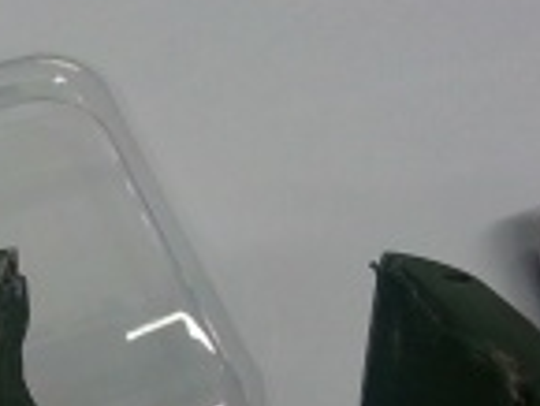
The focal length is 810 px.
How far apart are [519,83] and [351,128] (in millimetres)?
66

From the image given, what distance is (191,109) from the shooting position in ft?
0.84

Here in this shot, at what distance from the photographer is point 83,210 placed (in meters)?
0.23

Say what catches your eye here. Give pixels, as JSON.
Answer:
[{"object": "clear lid", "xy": [76, 214]}]

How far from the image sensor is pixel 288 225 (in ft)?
0.79

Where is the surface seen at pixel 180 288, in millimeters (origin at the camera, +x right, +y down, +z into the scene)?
(-25, 23, 219)

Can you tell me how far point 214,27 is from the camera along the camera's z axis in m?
0.28

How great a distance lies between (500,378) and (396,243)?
0.544 feet

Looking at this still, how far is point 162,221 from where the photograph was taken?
230 mm

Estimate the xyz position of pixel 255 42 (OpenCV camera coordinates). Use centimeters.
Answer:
(-0.6, -5.3, 28.0)

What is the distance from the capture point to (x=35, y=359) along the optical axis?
0.20 meters

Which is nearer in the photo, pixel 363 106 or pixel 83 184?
pixel 83 184

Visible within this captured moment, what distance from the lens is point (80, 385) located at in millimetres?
196

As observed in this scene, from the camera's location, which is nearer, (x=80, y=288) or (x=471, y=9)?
(x=80, y=288)

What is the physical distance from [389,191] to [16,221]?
0.368 ft

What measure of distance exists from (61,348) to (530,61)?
7.67 inches

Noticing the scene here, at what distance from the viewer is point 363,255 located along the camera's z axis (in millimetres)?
240
